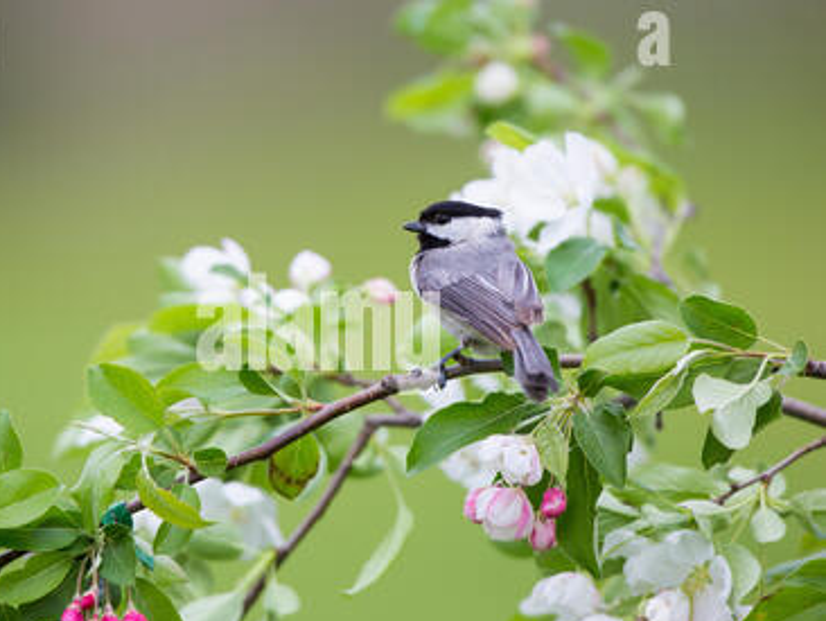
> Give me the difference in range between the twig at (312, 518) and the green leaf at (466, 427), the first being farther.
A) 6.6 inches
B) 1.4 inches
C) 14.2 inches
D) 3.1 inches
A
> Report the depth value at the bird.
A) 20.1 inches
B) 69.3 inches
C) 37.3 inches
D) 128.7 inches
C
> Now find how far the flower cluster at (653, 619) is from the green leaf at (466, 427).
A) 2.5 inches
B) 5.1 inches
B
